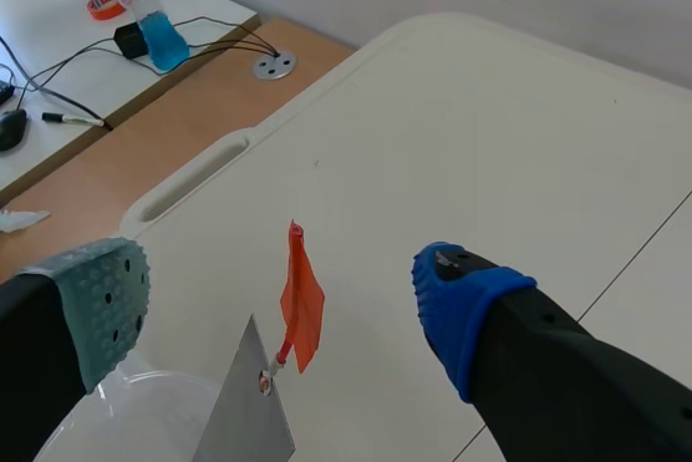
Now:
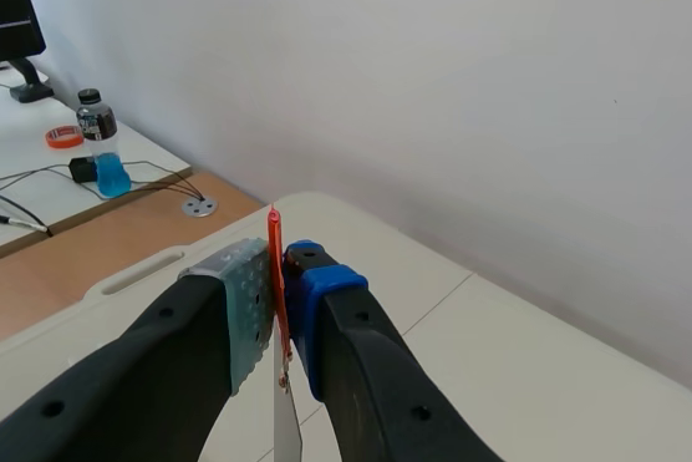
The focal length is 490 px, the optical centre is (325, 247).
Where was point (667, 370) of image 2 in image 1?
out of view
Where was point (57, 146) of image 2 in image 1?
[102, 17]
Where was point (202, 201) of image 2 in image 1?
[277, 57]
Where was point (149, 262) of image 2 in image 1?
[202, 160]
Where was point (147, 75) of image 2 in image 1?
out of view
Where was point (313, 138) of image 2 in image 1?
out of view
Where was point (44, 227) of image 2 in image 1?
[100, 120]
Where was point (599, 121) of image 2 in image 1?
out of view
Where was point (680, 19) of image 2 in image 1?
out of view
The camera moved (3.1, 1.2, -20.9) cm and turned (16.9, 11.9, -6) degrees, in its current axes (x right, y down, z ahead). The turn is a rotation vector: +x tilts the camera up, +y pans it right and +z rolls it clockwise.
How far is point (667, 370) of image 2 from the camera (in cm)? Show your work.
Match in image 1: out of view, so can't triangulate
Depth ≈ 59.7 cm
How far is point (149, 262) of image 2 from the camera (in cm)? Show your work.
Match in image 1: (202, 160)
Lens distortion: small
Without the rotation = (202, 160) rotated by (-16.9, -11.9, 6) degrees = (91, 286)
Disparity in x = 91 − 149 = -58 px
Pixels from centre = 91 − 325 = -234 px
Depth = (focal length × move right − pixels from centre × move ahead) ÷ disparity = (490 × 3.1 − (-234) × (-20.9)) ÷ (-58) = (1519 − 4890.6) ÷ (-58) = -3371.6 ÷ (-58) = 58.1 cm
